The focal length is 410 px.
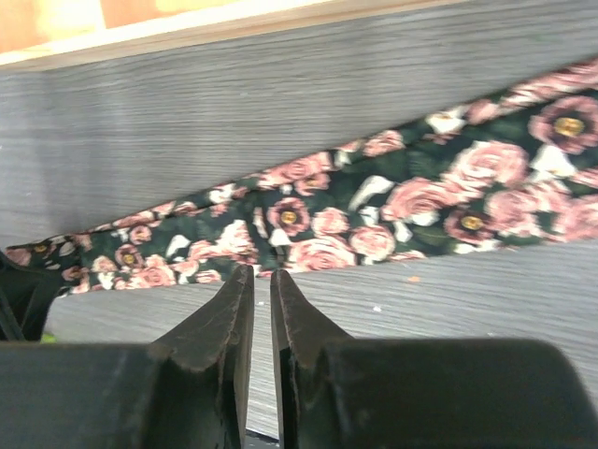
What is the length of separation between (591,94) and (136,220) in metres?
0.264

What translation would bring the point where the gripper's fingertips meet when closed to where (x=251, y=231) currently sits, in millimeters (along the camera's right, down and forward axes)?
(-14, -16, 94)

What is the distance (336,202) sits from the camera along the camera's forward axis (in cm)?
22.0

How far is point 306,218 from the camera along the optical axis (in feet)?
0.750

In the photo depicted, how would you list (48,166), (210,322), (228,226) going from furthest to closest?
1. (48,166)
2. (228,226)
3. (210,322)

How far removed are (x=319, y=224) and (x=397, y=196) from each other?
4.6cm

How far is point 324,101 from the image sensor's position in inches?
8.48

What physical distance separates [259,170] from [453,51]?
117mm

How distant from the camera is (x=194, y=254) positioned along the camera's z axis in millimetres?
264

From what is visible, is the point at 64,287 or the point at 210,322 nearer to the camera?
the point at 210,322

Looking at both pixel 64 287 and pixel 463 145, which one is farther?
pixel 64 287

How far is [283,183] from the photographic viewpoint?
0.232 m

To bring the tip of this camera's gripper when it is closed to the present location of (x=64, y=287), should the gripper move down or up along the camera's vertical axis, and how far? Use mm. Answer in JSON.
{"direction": "down", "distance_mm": 32}

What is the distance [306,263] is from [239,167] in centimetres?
7.0

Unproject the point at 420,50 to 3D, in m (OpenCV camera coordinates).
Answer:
(0.056, -0.081, 0.192)

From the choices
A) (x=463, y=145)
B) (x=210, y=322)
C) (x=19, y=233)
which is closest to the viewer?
(x=210, y=322)

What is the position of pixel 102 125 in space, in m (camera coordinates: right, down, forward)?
(-0.138, -0.069, 0.274)

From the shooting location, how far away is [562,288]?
20.3 cm

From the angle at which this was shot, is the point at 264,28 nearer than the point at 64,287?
Yes

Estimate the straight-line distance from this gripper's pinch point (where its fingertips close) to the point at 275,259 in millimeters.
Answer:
96

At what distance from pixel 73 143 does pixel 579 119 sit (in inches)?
12.09

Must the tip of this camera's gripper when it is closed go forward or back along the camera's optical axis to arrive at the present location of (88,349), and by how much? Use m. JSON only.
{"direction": "back", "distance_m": 0.116}

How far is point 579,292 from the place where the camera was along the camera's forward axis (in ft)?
0.658

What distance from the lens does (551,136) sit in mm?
179

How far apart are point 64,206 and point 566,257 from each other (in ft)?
1.109

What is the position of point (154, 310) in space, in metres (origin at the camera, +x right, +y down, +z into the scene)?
(-0.115, 0.068, 0.312)

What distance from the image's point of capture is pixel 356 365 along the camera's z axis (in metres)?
0.034
